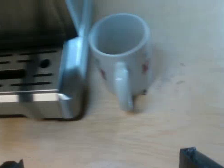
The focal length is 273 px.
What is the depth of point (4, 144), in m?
0.44
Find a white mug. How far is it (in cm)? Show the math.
Pixel: (119, 49)
Endpoints: (117, 13), (126, 111)
Span in the image = √((126 − 117)² + (111 − 13)²) = 98 px
True span ≈ 14.2 cm
Depth = focal length × true span ÷ span in the image = 273 × 14.2 ÷ 98 = 39.6 cm
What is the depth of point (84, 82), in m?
0.47
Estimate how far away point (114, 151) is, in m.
0.39
